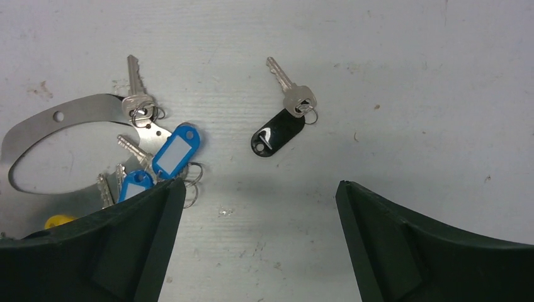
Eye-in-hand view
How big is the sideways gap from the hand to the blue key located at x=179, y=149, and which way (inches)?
Left by 2.5 in.
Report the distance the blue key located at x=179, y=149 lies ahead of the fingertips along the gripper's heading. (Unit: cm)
5.3 cm.
